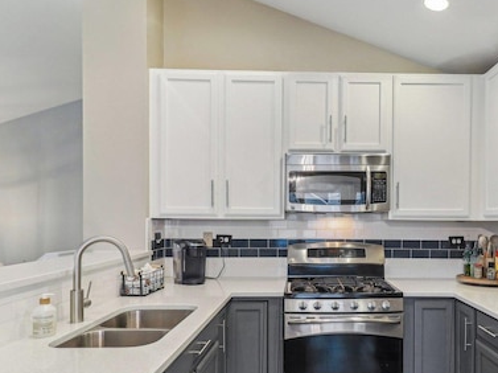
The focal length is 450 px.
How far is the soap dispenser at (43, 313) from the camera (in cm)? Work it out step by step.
Endpoints: (44, 293), (43, 337)
Physical size ≈ 17.0 cm
Size in the image = √((44 − 43)² + (337 − 293)²) = 44 px
Depth = focal length × physical size ÷ size in the image = 450 × 17.0 ÷ 44 = 173.9 cm
